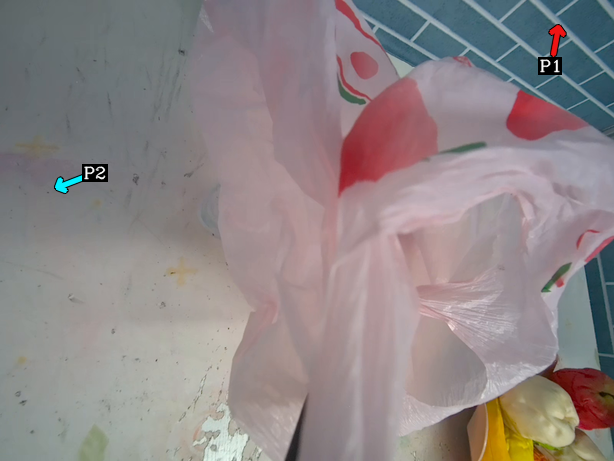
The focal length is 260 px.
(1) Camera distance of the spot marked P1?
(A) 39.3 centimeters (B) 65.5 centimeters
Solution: A
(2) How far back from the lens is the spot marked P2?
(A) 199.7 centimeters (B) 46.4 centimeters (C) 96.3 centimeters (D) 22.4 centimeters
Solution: D
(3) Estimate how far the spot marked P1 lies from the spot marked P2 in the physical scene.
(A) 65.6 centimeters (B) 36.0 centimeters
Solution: A
